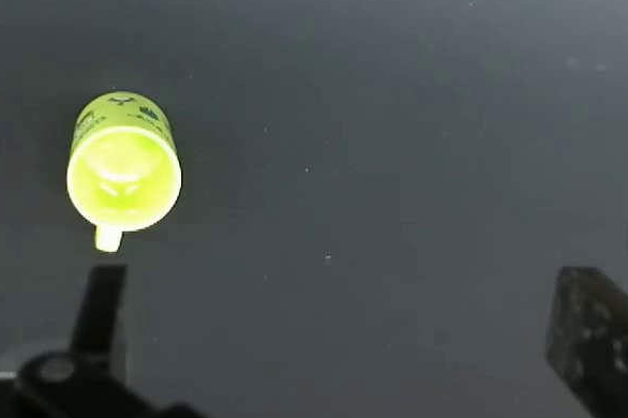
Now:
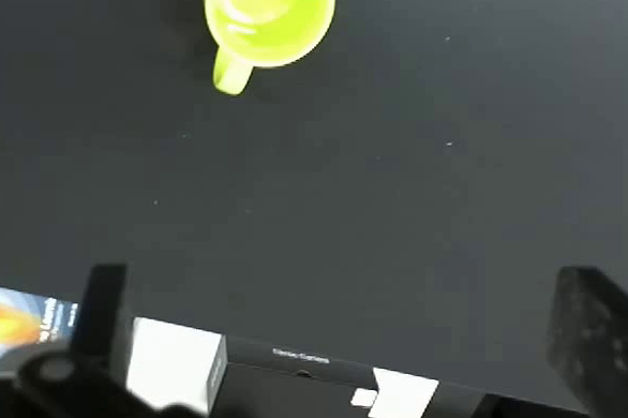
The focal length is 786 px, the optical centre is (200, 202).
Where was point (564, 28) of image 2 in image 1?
[409, 148]
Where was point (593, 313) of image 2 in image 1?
on the gripper
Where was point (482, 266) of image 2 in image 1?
[384, 359]
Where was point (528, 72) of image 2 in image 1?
[386, 188]
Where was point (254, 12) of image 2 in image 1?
[119, 180]
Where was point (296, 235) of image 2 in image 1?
[205, 355]
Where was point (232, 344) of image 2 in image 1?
out of view
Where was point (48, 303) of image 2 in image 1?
out of view
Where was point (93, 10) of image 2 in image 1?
out of view
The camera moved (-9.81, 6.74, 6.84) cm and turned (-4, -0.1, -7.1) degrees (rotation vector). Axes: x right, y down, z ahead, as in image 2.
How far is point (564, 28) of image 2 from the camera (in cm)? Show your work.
Same point in image 1: (409, 148)
Lens distortion: small
Corrected for the turn = (409, 148) rotated by (4, 0.1, 7.1) degrees = (420, 119)
Shift in x = 420 − 564 = -144 px
Pixels from centre = 420 − 200 = 220 px
Depth = (focal length × move right − pixels from centre × move ahead) ÷ shift = (786 × (-9.81) − 220 × 6.84) ÷ (-144) = (-7710.66 − 1504.8) ÷ (-144) = -9215.46 ÷ (-144) = 64.0 cm
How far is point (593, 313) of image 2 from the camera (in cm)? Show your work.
Same point in image 1: it moves with the camera, so can't triangulate
Depth ≈ 14.4 cm
